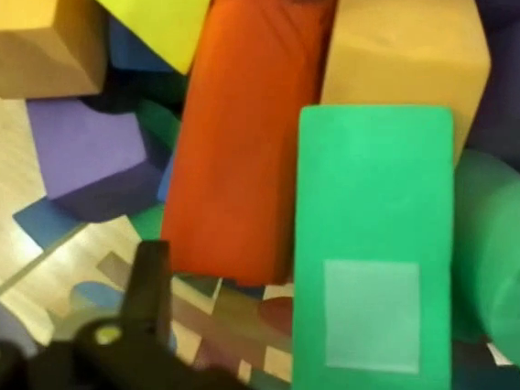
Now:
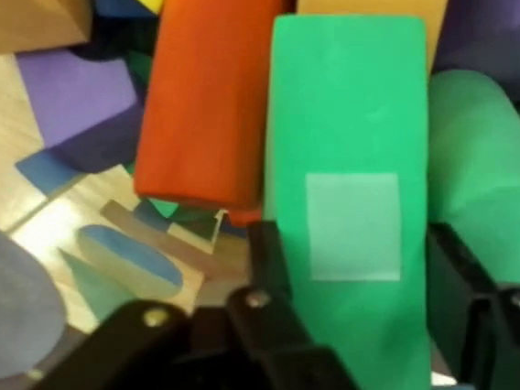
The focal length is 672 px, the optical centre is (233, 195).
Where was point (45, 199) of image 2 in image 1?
[43, 252]
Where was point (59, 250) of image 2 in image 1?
[48, 311]
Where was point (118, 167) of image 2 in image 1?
[122, 218]
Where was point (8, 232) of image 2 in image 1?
[0, 291]
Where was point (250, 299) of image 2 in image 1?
on the gripper
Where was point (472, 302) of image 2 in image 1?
on the gripper
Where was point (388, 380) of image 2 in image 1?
out of view
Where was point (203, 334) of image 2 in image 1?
on the gripper
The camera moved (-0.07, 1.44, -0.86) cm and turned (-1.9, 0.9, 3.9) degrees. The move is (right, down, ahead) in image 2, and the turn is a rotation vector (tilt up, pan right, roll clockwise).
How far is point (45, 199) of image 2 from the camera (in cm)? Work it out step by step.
In image 1: (43, 252)
Lens distortion: small
Without the rotation = (43, 252) rotated by (1.9, -0.9, -3.9) degrees = (36, 243)
Shift in y = 243 - 199 = 44 px
Pixels from centre = 243 - 195 = 48 px
Depth = (focal length * move down - pixels from centre * move ahead) / shift = (672 * 1.44 - 48 * (-0.86)) / 44 = (967.68 - (-41.28)) / 44 = 1008.96 / 44 = 22.9 cm
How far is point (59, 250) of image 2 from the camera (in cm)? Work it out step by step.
In image 1: (48, 311)
Lens distortion: small
Without the rotation = (48, 311) rotated by (1.9, -0.9, -3.9) degrees = (45, 301)
Shift in y = 301 - 250 = 51 px
Pixels from centre = 301 - 195 = 106 px
Depth = (focal length * move down - pixels from centre * move ahead) / shift = (672 * 1.44 - 106 * (-0.86)) / 51 = (967.68 - (-91.16)) / 51 = 1058.84 / 51 = 20.8 cm
